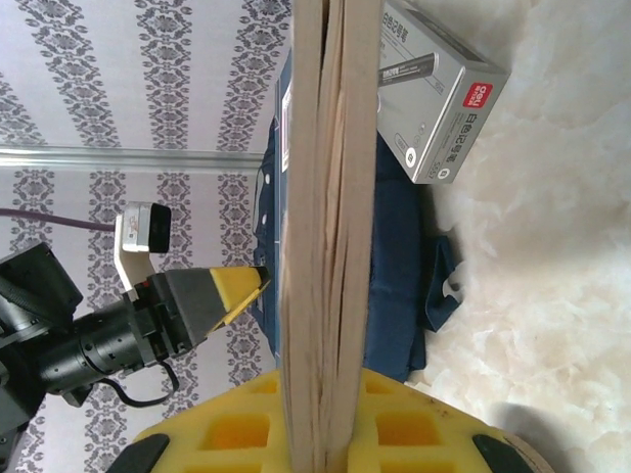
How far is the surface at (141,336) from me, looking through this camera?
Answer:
29.5 cm
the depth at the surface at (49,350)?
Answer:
31.6 cm
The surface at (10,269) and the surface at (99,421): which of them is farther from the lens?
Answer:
the surface at (99,421)
